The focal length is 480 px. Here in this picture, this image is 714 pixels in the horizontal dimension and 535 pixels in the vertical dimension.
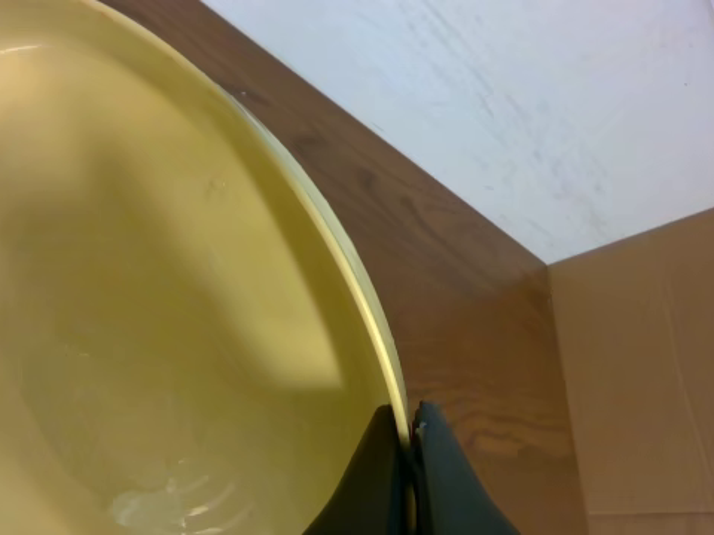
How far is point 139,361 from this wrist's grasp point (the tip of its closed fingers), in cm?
7.4

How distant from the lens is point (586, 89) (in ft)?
1.74

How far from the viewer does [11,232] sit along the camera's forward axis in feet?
0.42

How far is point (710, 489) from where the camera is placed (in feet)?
1.86

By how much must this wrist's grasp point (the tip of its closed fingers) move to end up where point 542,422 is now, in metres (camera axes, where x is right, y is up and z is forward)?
(0.258, -0.187, 0.575)

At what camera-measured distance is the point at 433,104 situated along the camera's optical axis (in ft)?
1.86

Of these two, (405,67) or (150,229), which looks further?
(405,67)

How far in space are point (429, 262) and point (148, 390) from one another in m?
0.50

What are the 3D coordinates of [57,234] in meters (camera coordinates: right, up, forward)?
(-0.074, 0.008, 0.126)

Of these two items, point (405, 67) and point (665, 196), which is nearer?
point (405, 67)

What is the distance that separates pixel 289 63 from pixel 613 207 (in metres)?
0.51

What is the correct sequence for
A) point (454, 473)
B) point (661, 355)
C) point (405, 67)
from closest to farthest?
point (454, 473), point (405, 67), point (661, 355)

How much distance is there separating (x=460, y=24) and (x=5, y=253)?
466 mm

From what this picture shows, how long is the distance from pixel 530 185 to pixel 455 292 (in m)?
0.20

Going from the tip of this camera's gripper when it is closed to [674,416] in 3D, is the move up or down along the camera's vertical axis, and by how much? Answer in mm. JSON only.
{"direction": "down", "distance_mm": 169}

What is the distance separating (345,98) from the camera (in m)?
0.57

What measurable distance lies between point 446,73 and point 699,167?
0.39 metres

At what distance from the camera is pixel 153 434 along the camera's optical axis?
5.18 inches

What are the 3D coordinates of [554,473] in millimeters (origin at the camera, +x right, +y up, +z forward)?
(273, -285, 645)

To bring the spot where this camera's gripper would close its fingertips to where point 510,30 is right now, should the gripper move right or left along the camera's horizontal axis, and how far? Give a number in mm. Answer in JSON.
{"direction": "right", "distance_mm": 150}

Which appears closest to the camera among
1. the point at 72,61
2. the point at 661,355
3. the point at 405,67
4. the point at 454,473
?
the point at 454,473

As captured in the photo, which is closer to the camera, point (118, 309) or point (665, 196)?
point (118, 309)

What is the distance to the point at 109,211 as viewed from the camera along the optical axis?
0.402ft

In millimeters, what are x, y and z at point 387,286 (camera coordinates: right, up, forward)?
(35, -20, 532)

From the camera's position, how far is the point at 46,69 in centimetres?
11.4

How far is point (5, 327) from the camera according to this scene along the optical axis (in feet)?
0.44

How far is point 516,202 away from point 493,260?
0.10 m
